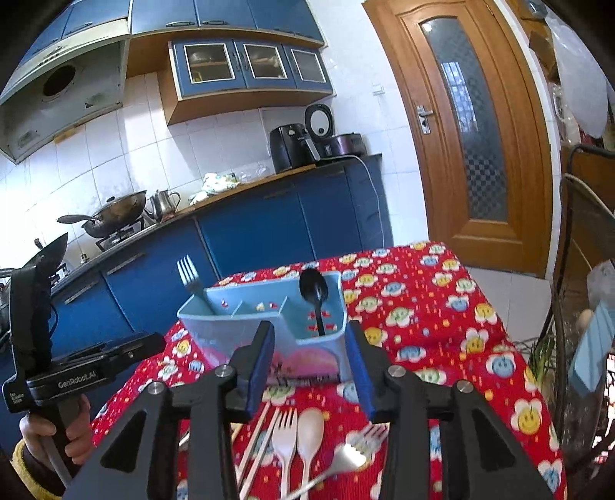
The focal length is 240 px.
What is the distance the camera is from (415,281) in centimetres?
36.4

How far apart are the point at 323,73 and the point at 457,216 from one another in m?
1.351

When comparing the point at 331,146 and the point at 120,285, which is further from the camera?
the point at 331,146

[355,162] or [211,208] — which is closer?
[211,208]

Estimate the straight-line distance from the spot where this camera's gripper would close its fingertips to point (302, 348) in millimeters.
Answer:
98

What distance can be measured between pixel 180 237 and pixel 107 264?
0.277 meters

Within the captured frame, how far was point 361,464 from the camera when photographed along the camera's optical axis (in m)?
0.141

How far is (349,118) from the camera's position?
1.413 meters

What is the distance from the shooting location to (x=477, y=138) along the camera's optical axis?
908mm

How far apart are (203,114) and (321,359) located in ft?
4.659

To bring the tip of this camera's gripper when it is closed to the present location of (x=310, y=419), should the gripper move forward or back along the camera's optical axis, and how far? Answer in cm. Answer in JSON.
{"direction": "forward", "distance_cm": 6.2}

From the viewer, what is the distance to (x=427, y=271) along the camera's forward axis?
38.1 cm

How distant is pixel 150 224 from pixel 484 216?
6.109 ft

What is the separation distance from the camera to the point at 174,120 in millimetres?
941

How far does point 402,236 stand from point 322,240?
29.67 inches

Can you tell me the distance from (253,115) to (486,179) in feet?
4.915

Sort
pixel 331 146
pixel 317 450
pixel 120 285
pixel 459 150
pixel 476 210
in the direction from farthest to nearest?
pixel 331 146
pixel 476 210
pixel 459 150
pixel 120 285
pixel 317 450

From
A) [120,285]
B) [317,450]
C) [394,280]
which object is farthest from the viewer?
[120,285]

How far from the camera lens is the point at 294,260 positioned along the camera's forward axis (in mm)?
1062

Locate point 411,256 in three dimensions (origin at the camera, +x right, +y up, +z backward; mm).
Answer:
(209, 21, -446)

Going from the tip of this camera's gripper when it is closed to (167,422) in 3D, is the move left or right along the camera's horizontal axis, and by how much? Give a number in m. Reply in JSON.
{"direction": "left", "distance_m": 0.047}

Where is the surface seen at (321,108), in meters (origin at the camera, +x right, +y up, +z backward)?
(0.089, 1.113, -1.381)

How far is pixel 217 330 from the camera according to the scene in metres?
0.230

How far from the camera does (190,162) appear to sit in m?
1.113

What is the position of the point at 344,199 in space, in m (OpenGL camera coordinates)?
(0.196, 0.369, -1.248)

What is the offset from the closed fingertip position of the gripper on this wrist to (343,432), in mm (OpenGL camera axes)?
(31, -115, -46)

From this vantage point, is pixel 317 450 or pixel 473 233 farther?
pixel 473 233
